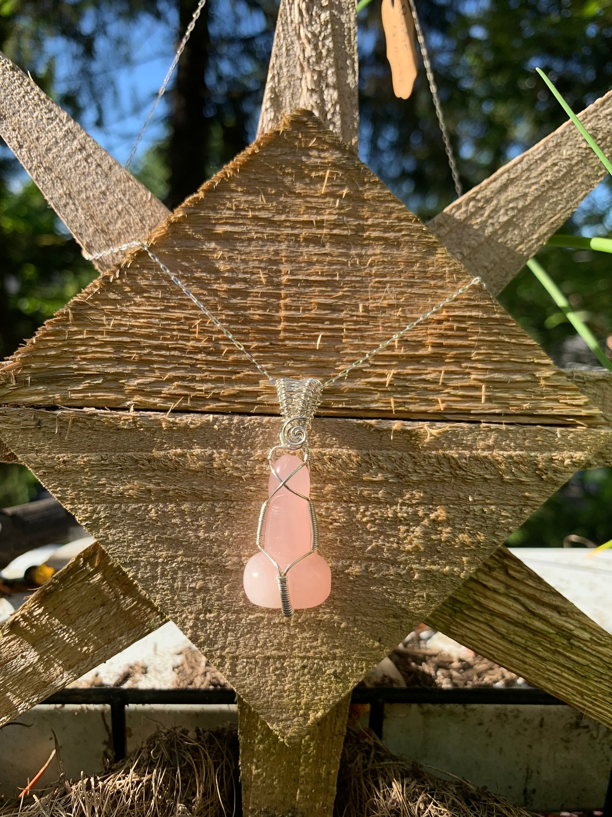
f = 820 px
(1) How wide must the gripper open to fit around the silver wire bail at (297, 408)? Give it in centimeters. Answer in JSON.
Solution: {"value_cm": 0.8}
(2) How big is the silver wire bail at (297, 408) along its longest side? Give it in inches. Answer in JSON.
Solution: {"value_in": 0.6}
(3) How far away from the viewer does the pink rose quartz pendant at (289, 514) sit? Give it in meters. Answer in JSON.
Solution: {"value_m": 0.183}
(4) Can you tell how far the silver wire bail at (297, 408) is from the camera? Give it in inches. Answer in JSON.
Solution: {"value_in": 7.2}
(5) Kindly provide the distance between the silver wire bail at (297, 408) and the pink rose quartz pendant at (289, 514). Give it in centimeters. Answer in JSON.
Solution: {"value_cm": 2.4}
